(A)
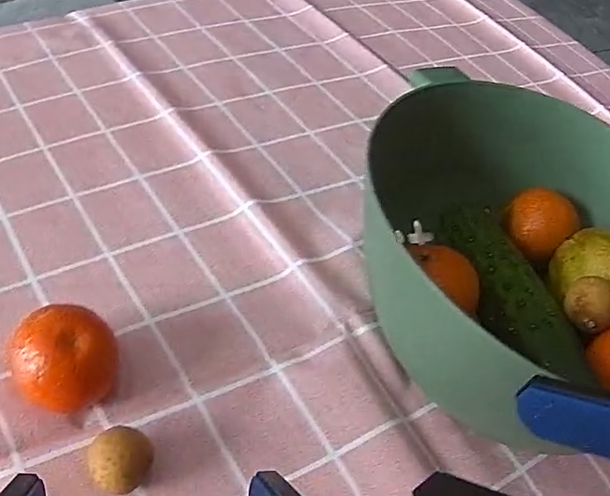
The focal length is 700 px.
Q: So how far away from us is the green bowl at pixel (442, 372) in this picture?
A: 26.1 cm
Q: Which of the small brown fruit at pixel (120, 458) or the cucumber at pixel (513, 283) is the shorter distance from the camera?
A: the small brown fruit
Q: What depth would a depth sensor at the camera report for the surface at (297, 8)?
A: 54.6 cm
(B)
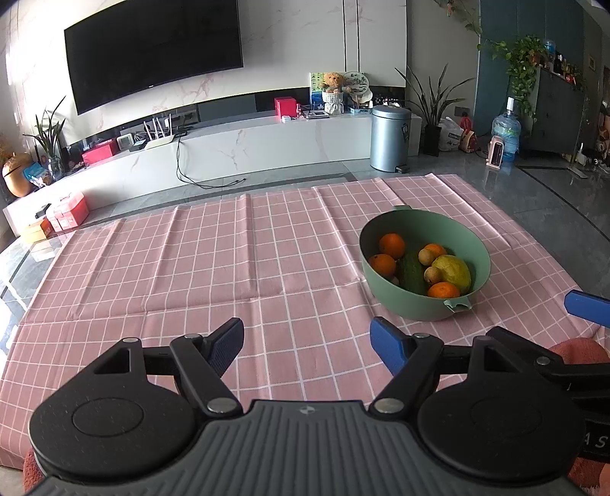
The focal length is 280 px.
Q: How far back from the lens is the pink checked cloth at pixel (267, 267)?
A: 46.9 cm
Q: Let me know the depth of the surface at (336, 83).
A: 163.1 cm
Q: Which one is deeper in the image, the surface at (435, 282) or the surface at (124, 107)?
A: the surface at (124, 107)
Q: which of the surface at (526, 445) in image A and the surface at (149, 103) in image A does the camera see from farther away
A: the surface at (149, 103) in image A
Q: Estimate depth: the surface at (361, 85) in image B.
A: 169.1 cm
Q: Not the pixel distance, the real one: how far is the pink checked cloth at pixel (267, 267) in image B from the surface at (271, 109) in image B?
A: 171.1 cm
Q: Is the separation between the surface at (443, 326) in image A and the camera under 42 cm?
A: yes
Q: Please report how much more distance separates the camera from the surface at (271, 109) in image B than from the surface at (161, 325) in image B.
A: 143.2 cm
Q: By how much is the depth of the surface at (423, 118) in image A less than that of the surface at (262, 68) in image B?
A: 121.6 cm
